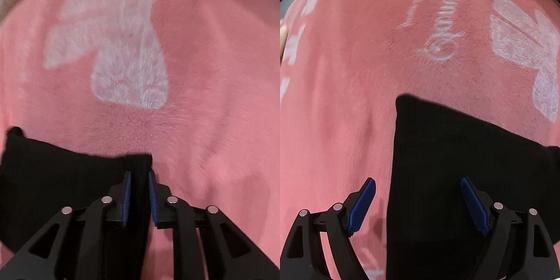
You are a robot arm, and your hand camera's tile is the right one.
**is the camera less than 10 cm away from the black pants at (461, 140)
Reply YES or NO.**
NO

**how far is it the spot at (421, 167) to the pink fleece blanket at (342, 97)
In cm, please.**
14.4 cm

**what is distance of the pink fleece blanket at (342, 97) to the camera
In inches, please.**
6.3 in

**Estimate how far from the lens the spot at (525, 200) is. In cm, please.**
12.4 cm

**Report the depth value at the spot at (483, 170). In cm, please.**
13.9 cm

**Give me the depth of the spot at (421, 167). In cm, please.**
14.3 cm

